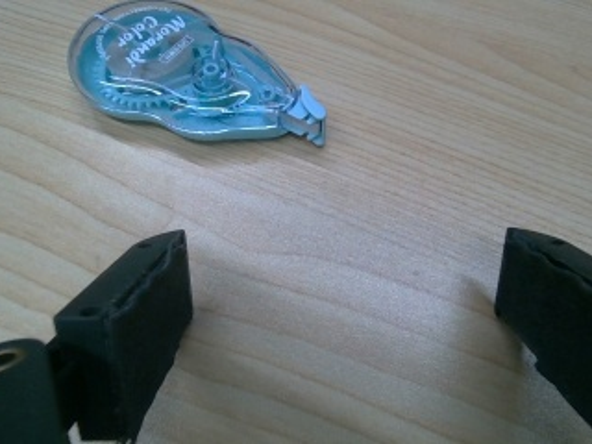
Out of the spot at pixel (x=493, y=306) and the spot at pixel (x=542, y=367), the one further from the camera is the spot at pixel (x=493, y=306).
The spot at pixel (x=539, y=134) lies at a distance from the spot at pixel (x=393, y=41) of about 6.4 cm.
In camera coordinates, the spot at pixel (x=539, y=134) has a depth of 13.2 cm.
The z-distance from the camera to the spot at pixel (x=393, y=41) is 15.5 cm.
From the lens, the spot at pixel (x=420, y=187) is about 12.3 cm away.
The camera sees the spot at pixel (x=359, y=420) at a depth of 9.2 cm.
